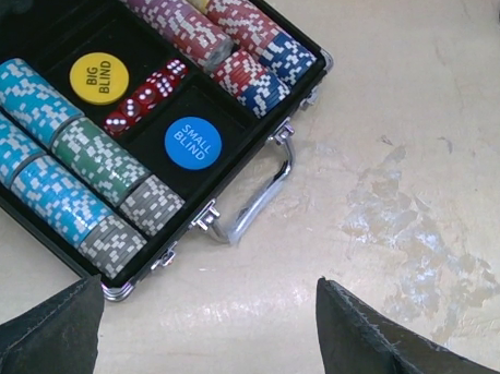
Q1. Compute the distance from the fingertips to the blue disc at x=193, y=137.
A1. Around 28.0 cm.

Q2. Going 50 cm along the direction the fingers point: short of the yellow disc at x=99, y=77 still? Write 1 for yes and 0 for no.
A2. 0

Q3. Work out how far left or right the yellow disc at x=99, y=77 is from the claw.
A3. Left by 10.9 cm.

